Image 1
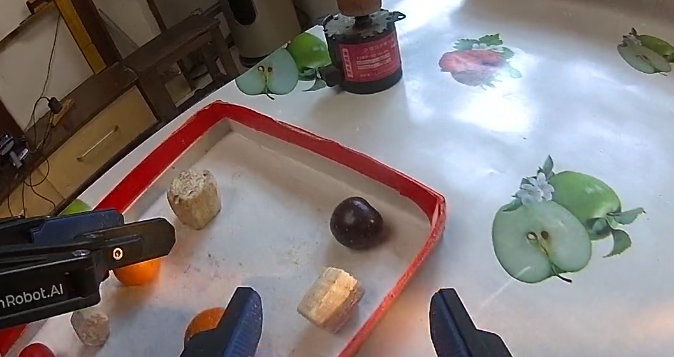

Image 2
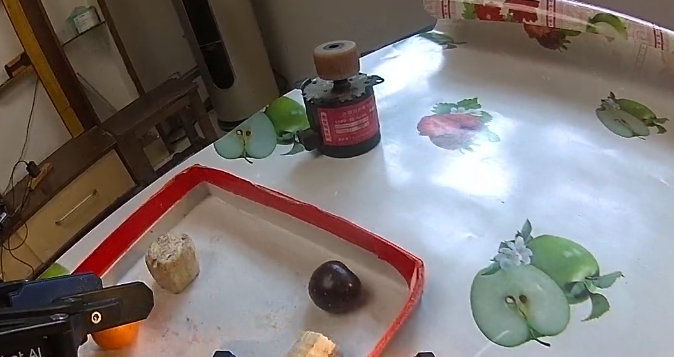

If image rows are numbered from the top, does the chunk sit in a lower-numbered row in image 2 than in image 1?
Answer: No.
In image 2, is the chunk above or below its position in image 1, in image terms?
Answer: Below.
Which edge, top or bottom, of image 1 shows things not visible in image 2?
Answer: Bottom.
